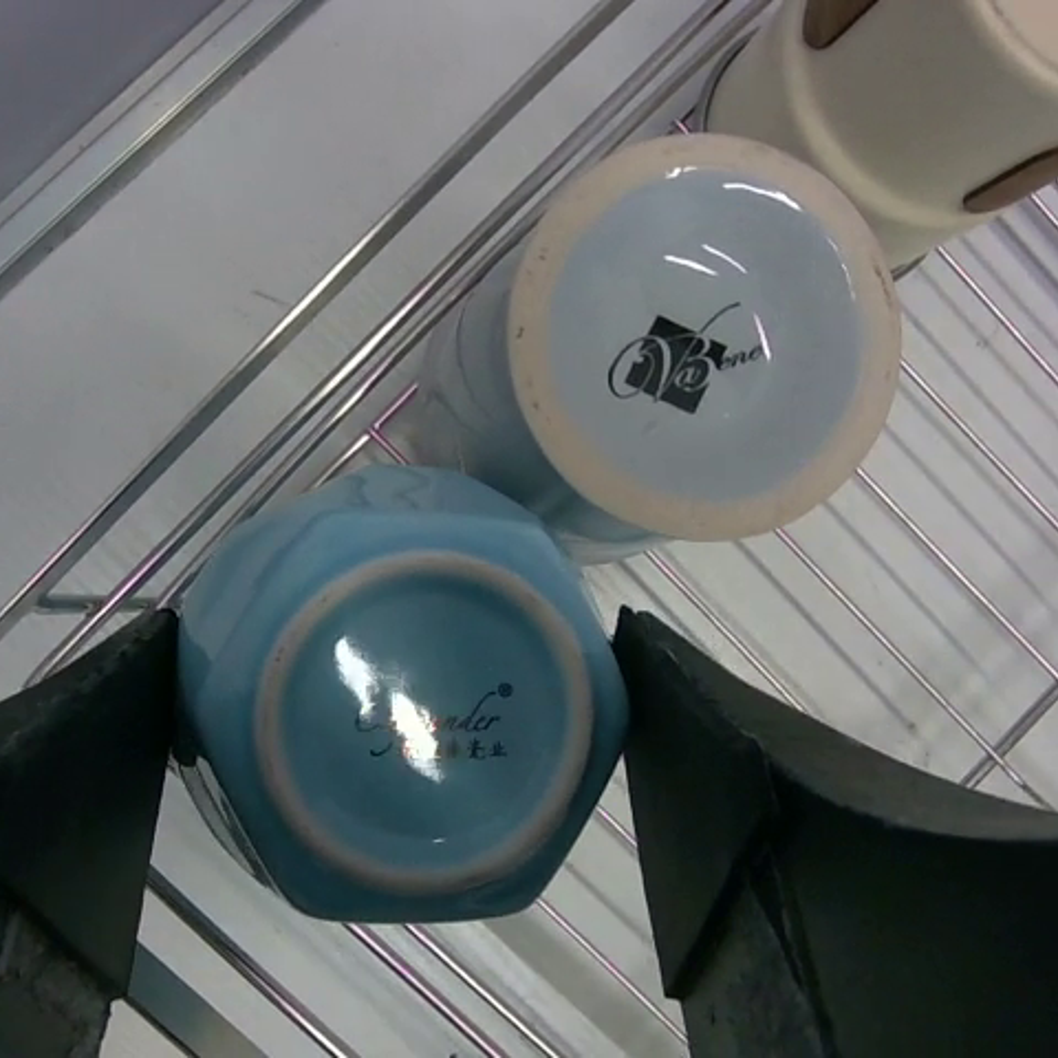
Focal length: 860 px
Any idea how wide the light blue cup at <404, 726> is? 6.6 cm
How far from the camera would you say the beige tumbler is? 16.3 cm
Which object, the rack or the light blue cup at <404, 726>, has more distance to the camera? The rack
